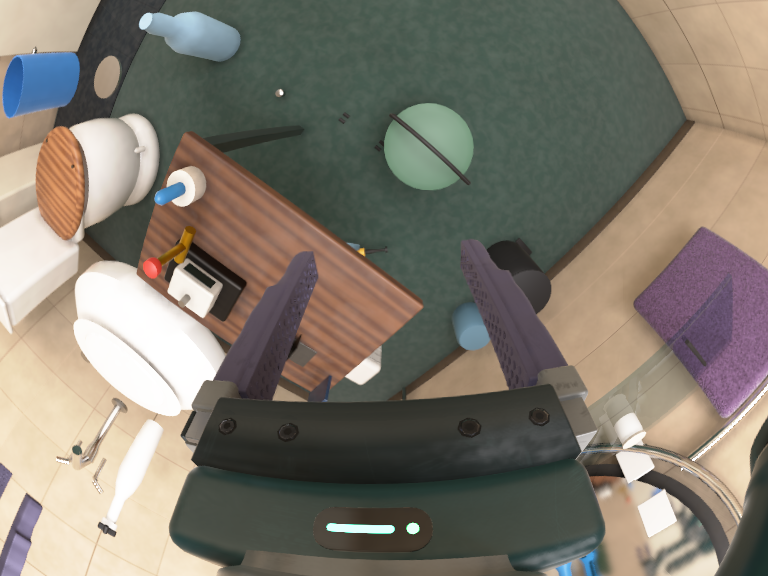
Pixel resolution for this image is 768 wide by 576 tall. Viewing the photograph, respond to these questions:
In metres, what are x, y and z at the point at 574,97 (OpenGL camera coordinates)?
(0.895, 0.895, -1.037)

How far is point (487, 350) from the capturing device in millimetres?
1588

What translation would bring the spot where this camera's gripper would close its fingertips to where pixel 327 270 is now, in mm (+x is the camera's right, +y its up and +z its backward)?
(-112, 18, -415)

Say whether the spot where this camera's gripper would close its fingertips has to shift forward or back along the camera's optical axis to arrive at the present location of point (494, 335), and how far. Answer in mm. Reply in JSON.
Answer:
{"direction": "back", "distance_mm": 59}

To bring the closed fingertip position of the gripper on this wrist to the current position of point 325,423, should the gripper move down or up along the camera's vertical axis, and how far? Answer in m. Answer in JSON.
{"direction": "down", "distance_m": 0.044}

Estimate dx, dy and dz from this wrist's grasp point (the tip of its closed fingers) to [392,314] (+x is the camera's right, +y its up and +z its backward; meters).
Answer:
(0.016, -0.072, -0.466)

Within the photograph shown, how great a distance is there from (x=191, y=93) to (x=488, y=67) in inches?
54.15

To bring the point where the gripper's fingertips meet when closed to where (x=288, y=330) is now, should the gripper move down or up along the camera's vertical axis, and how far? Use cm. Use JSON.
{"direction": "down", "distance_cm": 3.4}

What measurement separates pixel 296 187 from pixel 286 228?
889 mm

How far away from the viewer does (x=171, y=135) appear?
3.765ft

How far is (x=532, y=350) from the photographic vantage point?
8.3cm

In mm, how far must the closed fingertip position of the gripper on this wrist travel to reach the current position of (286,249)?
439

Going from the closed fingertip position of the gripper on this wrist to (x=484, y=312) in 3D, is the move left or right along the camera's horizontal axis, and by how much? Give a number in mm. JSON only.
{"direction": "right", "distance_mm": 40}

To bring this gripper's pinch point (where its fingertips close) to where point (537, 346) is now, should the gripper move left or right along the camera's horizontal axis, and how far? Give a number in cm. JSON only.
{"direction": "right", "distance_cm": 4.5}

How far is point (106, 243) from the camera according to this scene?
144.8 centimetres

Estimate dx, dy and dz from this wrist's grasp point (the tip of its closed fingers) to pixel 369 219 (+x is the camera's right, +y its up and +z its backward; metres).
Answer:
(-0.070, 0.304, -1.234)

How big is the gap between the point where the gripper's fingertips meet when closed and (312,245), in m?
0.42

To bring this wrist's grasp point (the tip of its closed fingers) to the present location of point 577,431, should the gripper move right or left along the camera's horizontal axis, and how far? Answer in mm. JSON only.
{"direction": "right", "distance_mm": 45}

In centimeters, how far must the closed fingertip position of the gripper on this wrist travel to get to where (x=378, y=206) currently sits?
125.3

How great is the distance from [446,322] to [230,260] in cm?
134.1
